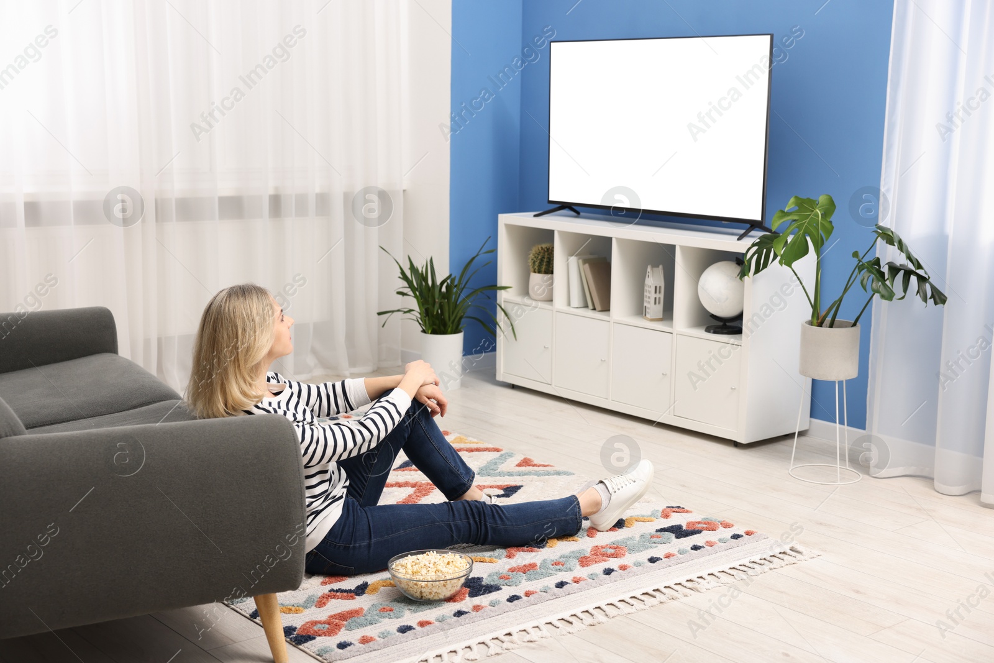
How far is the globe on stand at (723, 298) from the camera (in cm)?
373.6
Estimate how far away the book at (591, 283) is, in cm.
435.5
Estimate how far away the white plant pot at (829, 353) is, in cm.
336.7
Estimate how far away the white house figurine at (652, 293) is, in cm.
404.7
